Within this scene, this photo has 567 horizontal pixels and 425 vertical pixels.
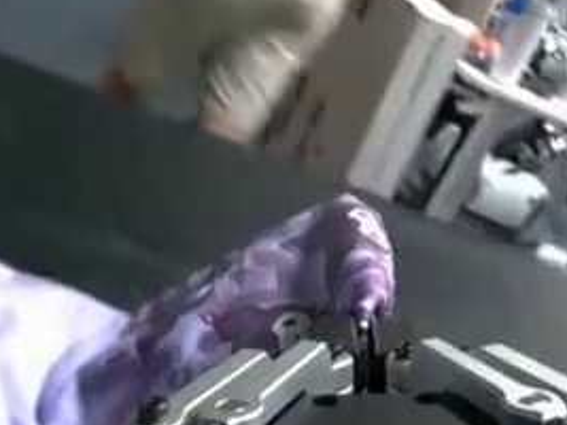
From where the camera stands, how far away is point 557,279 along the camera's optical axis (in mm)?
669

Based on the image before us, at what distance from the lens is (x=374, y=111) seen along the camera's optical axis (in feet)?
4.490

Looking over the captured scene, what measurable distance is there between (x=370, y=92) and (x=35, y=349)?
118.2 centimetres

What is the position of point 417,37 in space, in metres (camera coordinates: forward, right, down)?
(1.285, 0.254, -0.331)

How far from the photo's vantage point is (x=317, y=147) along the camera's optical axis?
5.442 ft

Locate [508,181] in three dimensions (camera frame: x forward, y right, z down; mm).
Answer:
(2995, 990, -136)

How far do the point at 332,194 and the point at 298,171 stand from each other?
39mm

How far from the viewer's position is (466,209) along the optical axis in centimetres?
299.8

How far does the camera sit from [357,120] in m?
1.448

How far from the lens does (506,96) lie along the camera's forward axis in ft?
4.645

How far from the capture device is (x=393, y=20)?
1395 millimetres

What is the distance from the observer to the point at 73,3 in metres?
3.217

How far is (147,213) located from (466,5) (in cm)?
226.7

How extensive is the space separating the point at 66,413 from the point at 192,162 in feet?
0.948

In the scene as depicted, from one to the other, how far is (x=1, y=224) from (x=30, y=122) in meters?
0.126

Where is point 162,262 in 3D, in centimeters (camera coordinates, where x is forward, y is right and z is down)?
(43.2, -7.2, 2.9)

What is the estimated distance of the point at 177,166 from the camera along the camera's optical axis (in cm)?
54.1

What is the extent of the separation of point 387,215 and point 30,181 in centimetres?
30.9
